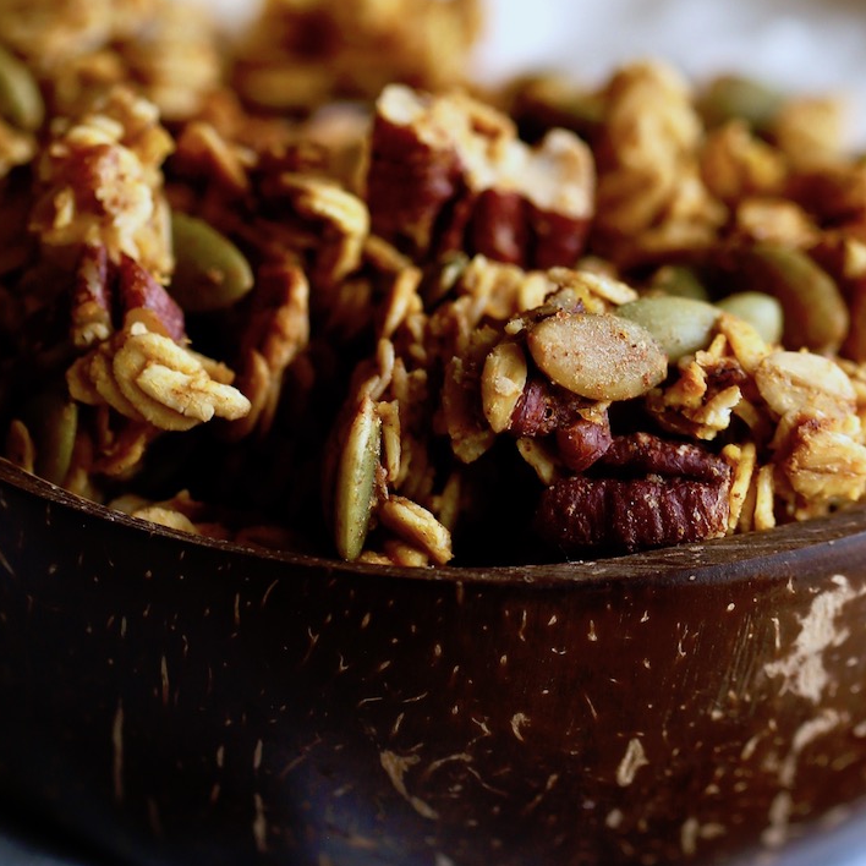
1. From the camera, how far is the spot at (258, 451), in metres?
0.31 m
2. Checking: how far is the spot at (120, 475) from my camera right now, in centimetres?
30 cm
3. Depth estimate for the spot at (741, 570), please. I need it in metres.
0.29 m
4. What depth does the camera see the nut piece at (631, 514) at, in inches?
12 in
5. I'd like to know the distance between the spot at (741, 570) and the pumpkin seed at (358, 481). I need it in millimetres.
31 mm
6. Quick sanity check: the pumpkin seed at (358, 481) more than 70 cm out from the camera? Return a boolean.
False
